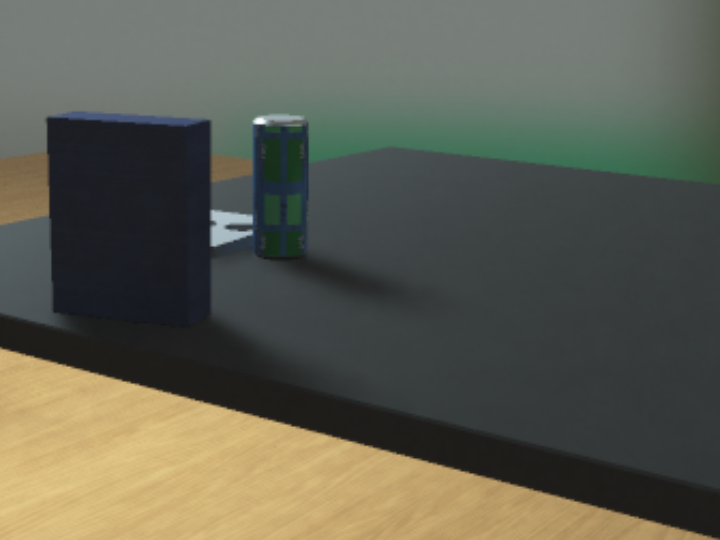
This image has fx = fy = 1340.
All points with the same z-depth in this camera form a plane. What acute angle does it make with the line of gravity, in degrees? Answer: 13
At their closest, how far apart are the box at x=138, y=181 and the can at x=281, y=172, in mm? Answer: 198
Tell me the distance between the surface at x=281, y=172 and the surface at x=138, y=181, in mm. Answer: 247
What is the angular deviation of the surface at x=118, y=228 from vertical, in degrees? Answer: 0
